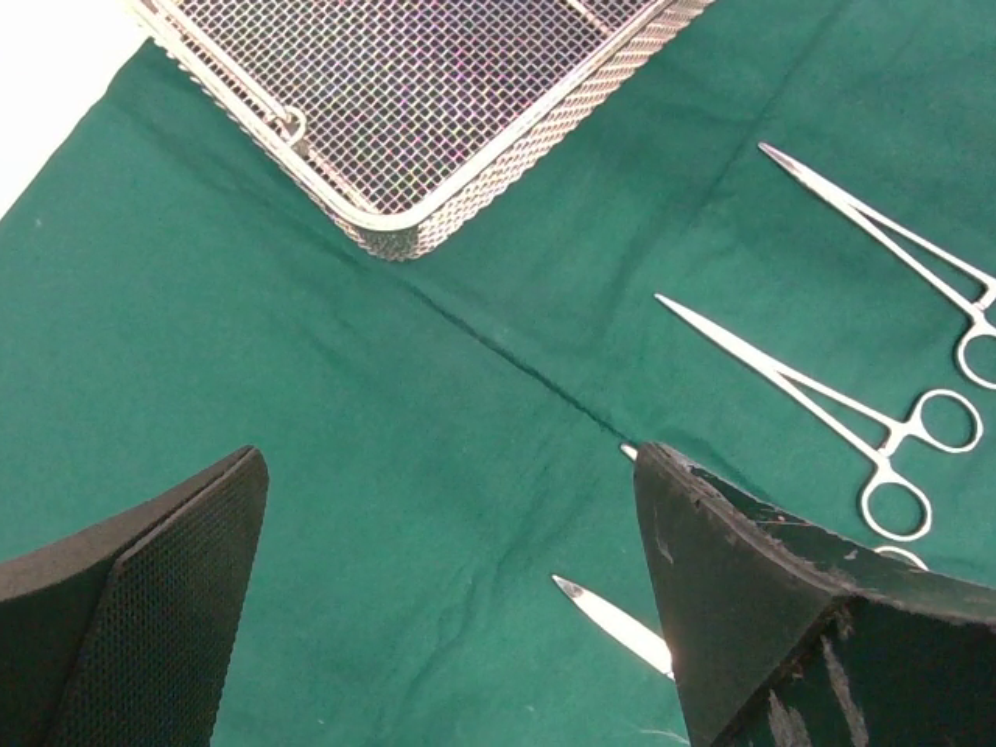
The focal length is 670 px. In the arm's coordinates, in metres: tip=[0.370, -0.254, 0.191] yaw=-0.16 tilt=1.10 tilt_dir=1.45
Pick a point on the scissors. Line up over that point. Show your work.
Scissors: pixel (848, 206)
Where the gripper would land: (479, 496)
Error right in the image ≈ 0.183 m
Error up in the image ≈ 0.139 m
Image right, in the arm's axes = (cos(yaw), sin(yaw)) = (cos(-0.16), sin(-0.16)) = (0.987, -0.159)
Image up, in the arm's axes = (-sin(yaw), cos(yaw)) = (0.159, 0.987)
Move = error right × image right + error up × image up = 0.183 × (0.987, -0.159) + 0.139 × (0.159, 0.987) = (0.203, 0.108) m
Target = tip + move = (0.370, -0.254) + (0.203, 0.108) = (0.573, -0.146) m
Length of the move = √(0.203² + 0.108²) = 0.230 m
Lined up to begin with (within 0.02 m)? 0.230 ≥ 0.02, so no
